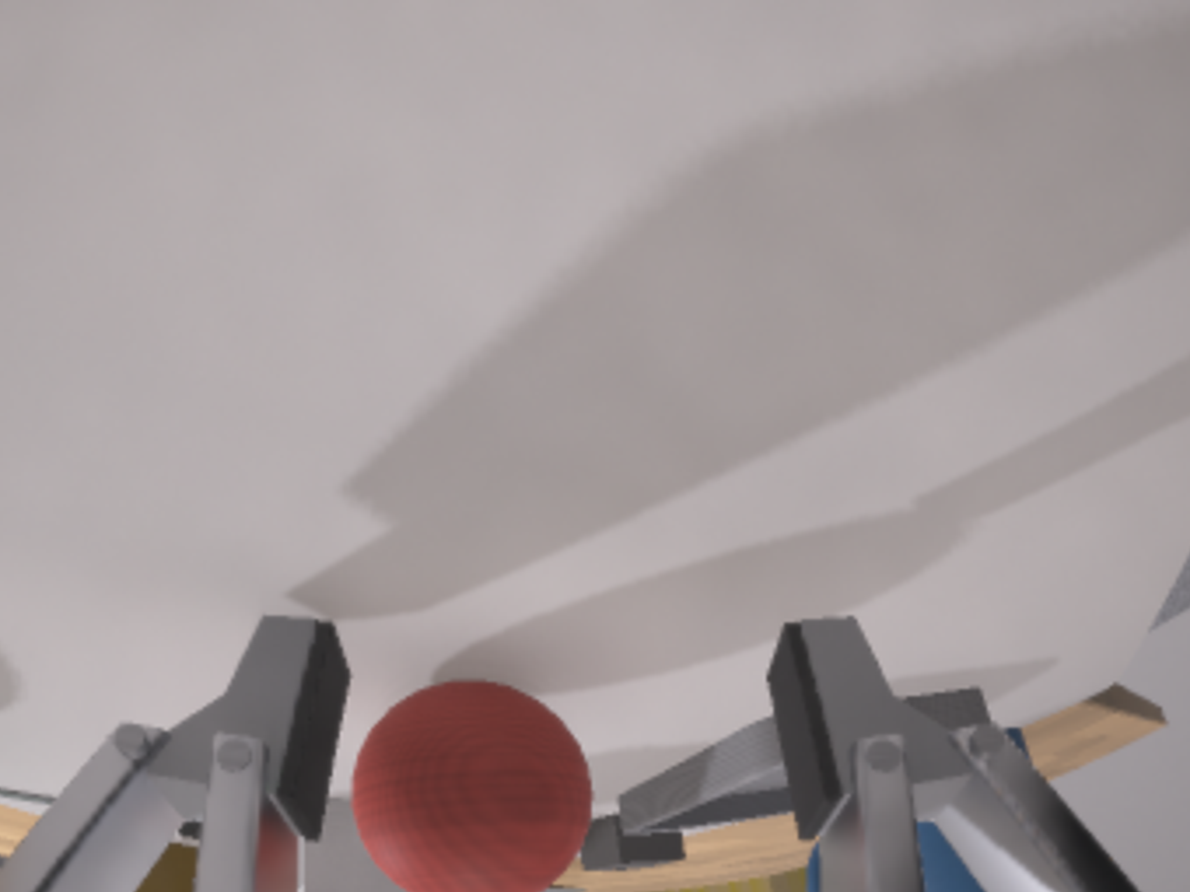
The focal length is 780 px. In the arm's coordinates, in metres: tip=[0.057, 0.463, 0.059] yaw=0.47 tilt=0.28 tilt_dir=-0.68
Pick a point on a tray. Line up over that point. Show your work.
Tray: pixel (743, 764)
Going straight down, the gripper lands at: (551, 600)
Gap right in the picture ≈ 0.050 m
Gap up in the picture ≈ -0.100 m
Picture right, in the arm's axes = (cos(yaw), sin(yaw)) = (cos(0.47), sin(0.47)) = (0.892, 0.453)
Picture up, in the arm's axes = (-sin(yaw), cos(yaw)) = (-0.453, 0.892)
Move = gap right × picture right + gap up × picture up = 0.050 × (0.892, 0.453) + (-0.100) × (-0.453, 0.892) = (0.090, -0.067) m
Target = tip + move = (0.057, 0.463) + (0.090, -0.067) = (0.147, 0.396) m
Length of the move = √(0.090² + (-0.067)²) = 0.112 m
Lined up before moving (within 0.02 m)? 0.112 ≥ 0.02, so no
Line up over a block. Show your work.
Block: pixel (624, 851)
Going straight down, the gripper lands at: (551, 600)
Gap right in the picture ≈ 0.025 m
Gap up in the picture ≈ -0.217 m
Picture right, in the arm's axes = (cos(yaw), sin(yaw)) = (cos(0.47), sin(0.47)) = (0.892, 0.453)
Picture up, in the arm's axes = (-sin(yaw), cos(yaw)) = (-0.453, 0.892)
Move = gap right × picture right + gap up × picture up = 0.025 × (0.892, 0.453) + (-0.217) × (-0.453, 0.892) = (0.121, -0.182) m
Target = tip + move = (0.057, 0.463) + (0.121, -0.182) = (0.178, 0.281) m
Length of the move = √(0.121² + (-0.182)²) = 0.219 m
Lined up before moving (within 0.02 m)? 0.219 ≥ 0.02, so no
